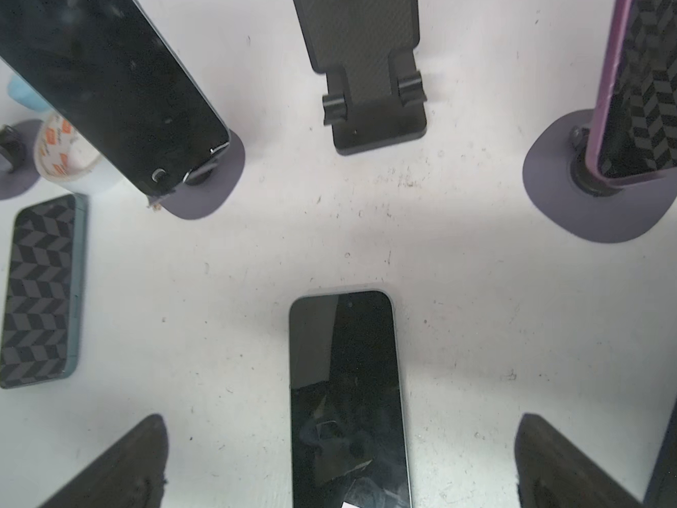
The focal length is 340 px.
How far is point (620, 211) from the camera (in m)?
0.204
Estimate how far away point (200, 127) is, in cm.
22.2
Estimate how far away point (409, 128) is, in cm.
24.4
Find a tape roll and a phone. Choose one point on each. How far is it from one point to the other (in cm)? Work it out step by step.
Tape roll: pixel (76, 178), depth ≈ 29.3 cm
Phone: pixel (352, 492), depth ≈ 19.7 cm
Gap in the image plane ≈ 29.7 cm
Depth gap = 29.3 - 19.7 = 9.6 cm
Total distance = sqrt(gap in the image plane^2 + depth gap^2) = sqrt(29.7^2 + 9.6^2) = 31.2 cm
